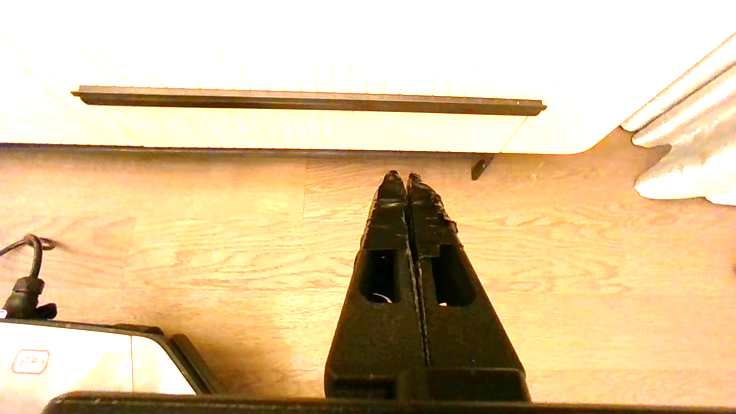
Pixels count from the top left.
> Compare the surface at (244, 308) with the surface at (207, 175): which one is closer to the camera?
the surface at (244, 308)
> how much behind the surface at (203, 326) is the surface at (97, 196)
0.099 meters
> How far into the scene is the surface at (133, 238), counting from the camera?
0.708 meters
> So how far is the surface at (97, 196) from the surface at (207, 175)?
0.224 meters
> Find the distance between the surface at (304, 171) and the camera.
0.748 meters
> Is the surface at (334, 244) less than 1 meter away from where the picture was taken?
yep
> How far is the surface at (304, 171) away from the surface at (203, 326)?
0.339 meters
